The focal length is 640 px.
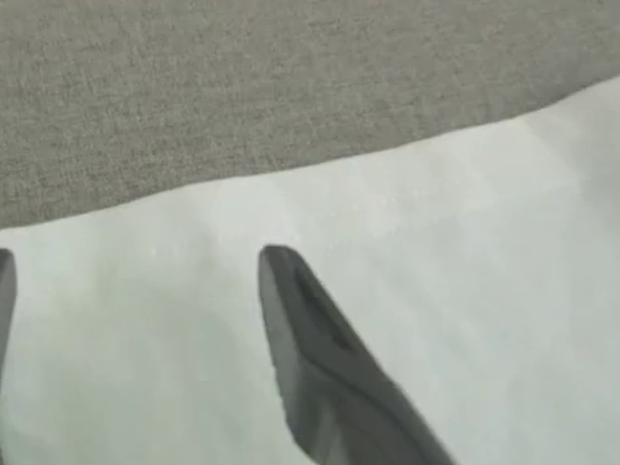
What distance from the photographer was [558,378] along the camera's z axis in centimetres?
15.5

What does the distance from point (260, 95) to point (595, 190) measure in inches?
3.19

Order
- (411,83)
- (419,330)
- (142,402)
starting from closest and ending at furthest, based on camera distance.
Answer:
(142,402), (419,330), (411,83)

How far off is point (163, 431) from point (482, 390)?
0.222 feet

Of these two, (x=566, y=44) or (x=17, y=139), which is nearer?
(x=17, y=139)

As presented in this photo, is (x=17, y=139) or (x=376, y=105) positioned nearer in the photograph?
(x=17, y=139)

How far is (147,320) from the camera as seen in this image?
0.131m

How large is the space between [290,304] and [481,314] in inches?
2.55

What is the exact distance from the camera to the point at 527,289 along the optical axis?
159mm

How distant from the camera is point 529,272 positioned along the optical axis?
16.1cm

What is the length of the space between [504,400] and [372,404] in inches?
2.87

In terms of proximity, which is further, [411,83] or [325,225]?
[411,83]

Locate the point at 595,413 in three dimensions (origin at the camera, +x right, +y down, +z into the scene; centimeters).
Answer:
(5.8, 3.8, 15.5)

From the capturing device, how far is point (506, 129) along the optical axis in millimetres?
173

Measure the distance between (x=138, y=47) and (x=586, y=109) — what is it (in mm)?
113

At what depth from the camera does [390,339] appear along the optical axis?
0.479 ft

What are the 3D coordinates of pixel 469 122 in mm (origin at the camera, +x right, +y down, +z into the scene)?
(37, -27, 173)

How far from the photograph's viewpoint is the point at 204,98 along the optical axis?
0.511ft

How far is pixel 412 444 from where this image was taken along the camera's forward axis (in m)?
0.081

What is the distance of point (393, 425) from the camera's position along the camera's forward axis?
0.083 m

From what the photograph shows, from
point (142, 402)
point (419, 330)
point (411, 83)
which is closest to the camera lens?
point (142, 402)

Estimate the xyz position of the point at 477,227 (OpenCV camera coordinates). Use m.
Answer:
(0.036, -0.001, 0.160)

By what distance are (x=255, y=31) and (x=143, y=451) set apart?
0.107m
